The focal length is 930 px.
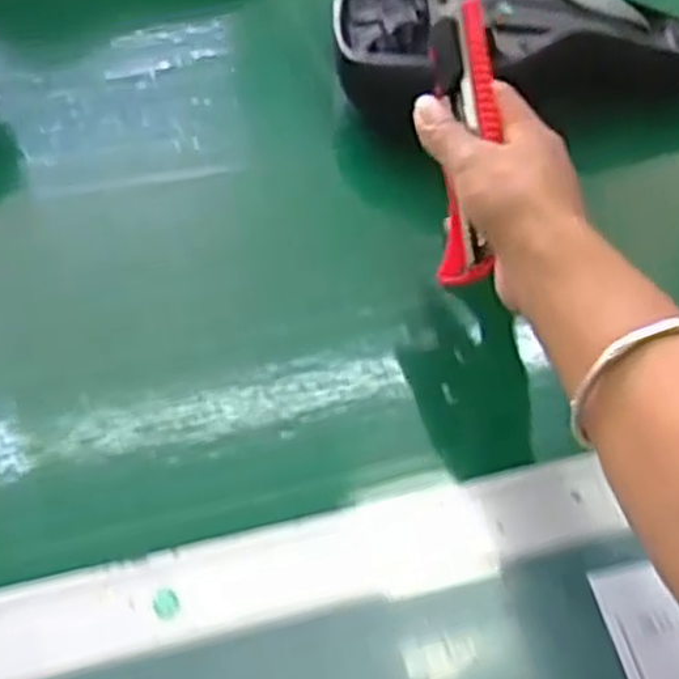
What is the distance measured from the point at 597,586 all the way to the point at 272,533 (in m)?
0.138

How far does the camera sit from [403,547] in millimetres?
403

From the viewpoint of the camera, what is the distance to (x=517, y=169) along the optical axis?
39.9cm

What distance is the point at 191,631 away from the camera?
14.54 inches

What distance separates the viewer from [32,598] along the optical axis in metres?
0.373

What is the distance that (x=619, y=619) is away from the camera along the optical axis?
0.368 meters

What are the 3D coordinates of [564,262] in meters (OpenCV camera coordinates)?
(0.088, -0.029, 0.358)

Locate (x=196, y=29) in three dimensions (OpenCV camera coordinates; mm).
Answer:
(-98, -216, 678)

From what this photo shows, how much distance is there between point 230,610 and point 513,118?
0.848 ft

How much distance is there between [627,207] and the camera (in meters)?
1.140

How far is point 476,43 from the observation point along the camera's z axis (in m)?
0.451

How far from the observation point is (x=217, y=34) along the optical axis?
2.209 feet

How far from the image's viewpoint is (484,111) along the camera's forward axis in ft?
1.465

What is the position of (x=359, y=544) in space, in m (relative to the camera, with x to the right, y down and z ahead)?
(0.009, 0.089, 0.399)
